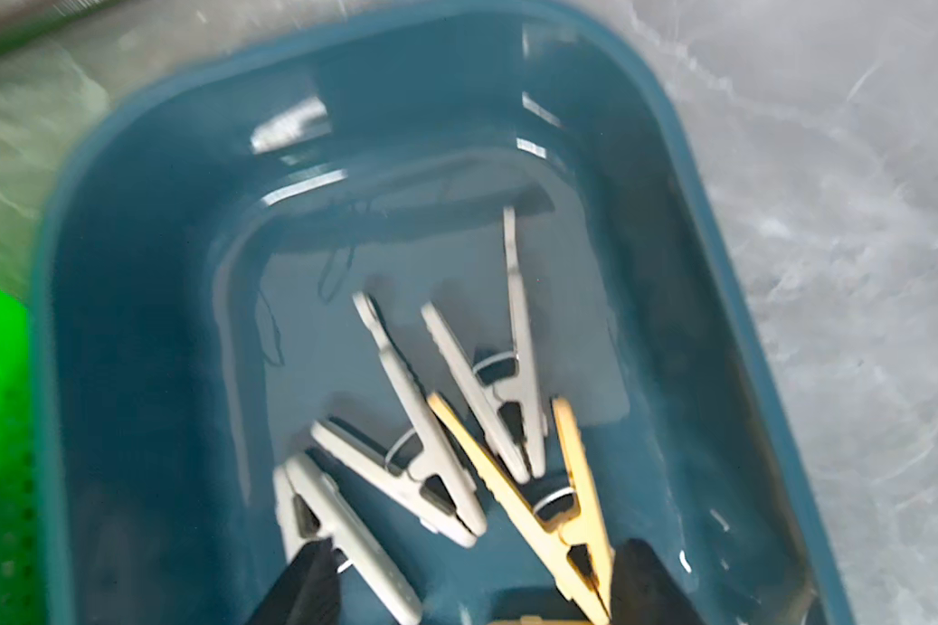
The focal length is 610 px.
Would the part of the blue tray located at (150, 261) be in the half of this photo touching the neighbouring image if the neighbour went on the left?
Yes.

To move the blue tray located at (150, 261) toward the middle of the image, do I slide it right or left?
Right.

